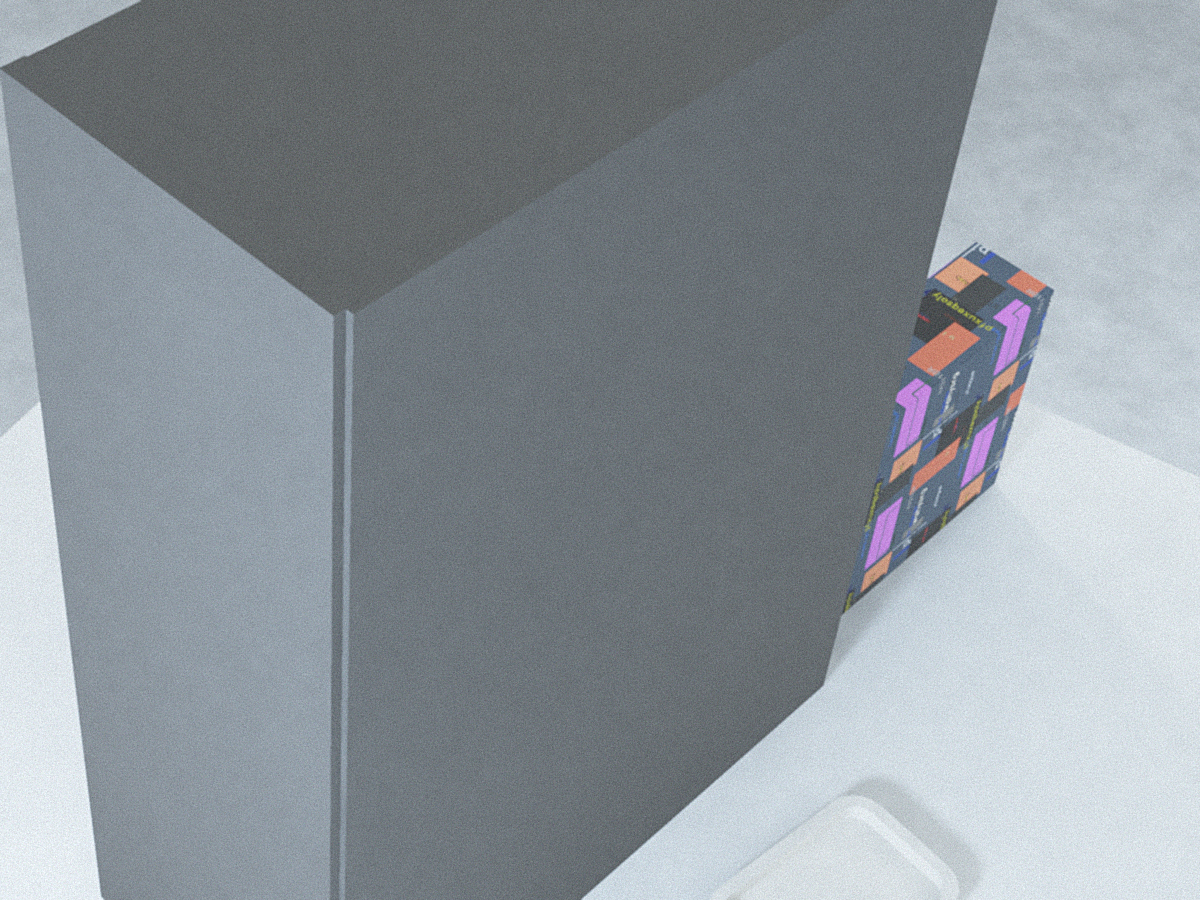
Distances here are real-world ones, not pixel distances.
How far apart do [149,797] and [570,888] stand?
252mm

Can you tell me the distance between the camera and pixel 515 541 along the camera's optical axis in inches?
38.57

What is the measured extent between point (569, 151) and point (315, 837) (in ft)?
1.127

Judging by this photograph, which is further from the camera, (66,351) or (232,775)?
(232,775)

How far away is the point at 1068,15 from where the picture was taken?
3047mm

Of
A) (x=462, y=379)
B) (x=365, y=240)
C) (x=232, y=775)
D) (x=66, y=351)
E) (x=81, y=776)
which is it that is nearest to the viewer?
(x=365, y=240)

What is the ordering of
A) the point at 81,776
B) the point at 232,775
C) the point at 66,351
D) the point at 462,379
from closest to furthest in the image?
1. the point at 462,379
2. the point at 66,351
3. the point at 232,775
4. the point at 81,776

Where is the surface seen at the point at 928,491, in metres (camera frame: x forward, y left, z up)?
(1.445, -0.204, -0.026)

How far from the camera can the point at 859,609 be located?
1.455 m

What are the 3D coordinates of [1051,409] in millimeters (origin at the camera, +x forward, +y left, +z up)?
(2529, -492, 44)

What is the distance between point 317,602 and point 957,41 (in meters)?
0.388

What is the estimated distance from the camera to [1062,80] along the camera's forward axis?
2.947m

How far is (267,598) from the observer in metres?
0.933

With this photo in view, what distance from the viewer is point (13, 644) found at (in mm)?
1379

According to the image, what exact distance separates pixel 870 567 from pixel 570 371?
1.802 feet

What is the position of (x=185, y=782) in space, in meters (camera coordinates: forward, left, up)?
(1.095, 0.195, -0.157)

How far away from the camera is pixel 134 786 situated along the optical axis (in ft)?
3.754

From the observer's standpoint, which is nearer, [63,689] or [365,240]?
[365,240]

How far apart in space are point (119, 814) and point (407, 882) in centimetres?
17.7

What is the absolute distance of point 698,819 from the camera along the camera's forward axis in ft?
4.380

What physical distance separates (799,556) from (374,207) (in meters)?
0.487

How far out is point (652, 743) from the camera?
1.240 m

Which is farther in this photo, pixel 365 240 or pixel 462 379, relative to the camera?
pixel 462 379
